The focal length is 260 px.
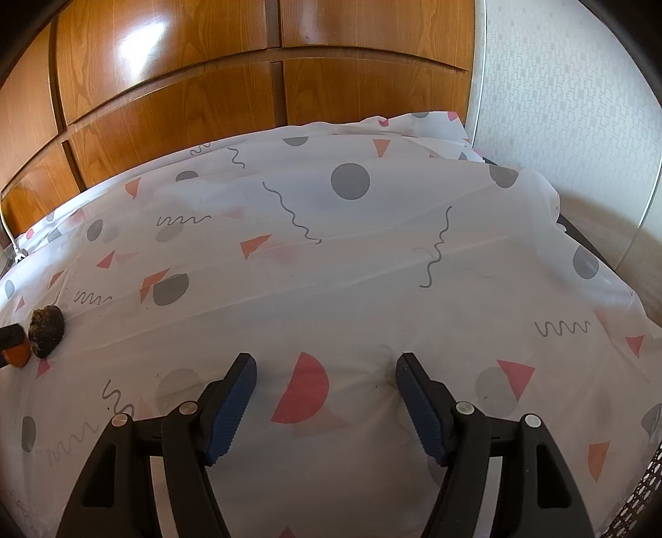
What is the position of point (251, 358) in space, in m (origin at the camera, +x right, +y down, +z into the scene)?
(-0.034, 0.032, 0.111)

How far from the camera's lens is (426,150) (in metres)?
0.271

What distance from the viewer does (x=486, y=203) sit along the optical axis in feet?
0.560

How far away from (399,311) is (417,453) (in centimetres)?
7.7

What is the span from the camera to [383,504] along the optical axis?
2.89 inches

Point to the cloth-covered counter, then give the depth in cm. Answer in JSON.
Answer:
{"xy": [372, 290], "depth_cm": 14.8}

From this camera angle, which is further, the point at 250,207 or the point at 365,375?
the point at 250,207

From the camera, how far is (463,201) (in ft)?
0.575

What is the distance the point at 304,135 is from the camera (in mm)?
330

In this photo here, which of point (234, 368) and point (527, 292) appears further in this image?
point (527, 292)

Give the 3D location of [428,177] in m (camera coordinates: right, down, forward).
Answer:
(0.082, -0.089, 0.177)

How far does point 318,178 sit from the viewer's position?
0.636 ft

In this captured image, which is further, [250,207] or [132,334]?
[250,207]

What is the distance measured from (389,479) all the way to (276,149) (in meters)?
0.299

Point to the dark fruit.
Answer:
[46, 325]

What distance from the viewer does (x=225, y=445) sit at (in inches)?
2.70

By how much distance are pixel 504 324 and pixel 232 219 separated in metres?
0.225

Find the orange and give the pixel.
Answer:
(17, 355)

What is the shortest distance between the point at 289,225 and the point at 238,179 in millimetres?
73

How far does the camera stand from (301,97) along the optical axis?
1.035 ft
